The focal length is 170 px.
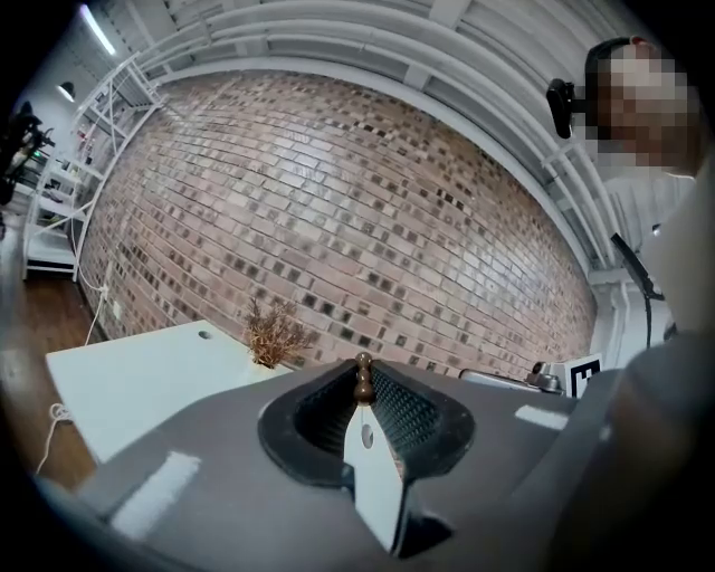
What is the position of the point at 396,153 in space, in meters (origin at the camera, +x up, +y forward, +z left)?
(0.646, 0.714, -0.184)

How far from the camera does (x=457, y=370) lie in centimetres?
70.1

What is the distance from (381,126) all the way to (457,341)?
3.850ft

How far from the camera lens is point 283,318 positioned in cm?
61.3

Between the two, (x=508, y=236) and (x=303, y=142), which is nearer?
(x=303, y=142)

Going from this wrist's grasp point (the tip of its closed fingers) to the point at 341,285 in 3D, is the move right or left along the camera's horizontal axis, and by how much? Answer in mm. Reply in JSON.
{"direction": "left", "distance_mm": 78}

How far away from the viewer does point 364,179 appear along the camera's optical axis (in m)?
0.684

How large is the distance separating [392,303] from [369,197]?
0.464m

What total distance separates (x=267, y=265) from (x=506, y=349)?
1.303 m

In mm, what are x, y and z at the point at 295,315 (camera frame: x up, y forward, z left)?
(-130, 620, 246)

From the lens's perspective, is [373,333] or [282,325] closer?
[282,325]

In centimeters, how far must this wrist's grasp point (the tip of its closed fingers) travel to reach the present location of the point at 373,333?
57.1

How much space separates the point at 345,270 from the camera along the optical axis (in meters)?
0.655

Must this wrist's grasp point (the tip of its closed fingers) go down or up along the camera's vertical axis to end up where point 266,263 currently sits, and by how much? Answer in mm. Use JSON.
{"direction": "up", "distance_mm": 129}

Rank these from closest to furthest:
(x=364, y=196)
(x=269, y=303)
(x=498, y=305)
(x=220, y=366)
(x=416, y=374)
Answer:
(x=416, y=374) → (x=220, y=366) → (x=269, y=303) → (x=364, y=196) → (x=498, y=305)

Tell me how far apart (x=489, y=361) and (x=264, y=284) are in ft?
3.836

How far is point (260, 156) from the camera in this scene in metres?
0.621

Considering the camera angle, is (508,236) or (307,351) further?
(508,236)

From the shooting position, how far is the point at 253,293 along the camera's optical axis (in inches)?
23.64

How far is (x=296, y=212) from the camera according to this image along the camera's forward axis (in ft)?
2.091

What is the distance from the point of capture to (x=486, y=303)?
0.740 metres

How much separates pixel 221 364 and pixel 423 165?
3.907 feet

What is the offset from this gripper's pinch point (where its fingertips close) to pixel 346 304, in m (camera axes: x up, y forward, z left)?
(-0.034, 0.539, 0.056)

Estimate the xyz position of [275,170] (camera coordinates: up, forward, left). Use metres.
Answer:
(0.504, 0.630, 0.377)

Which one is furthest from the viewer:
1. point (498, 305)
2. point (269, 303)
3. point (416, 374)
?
point (498, 305)

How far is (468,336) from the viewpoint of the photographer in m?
0.717

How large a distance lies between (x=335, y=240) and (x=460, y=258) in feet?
1.921
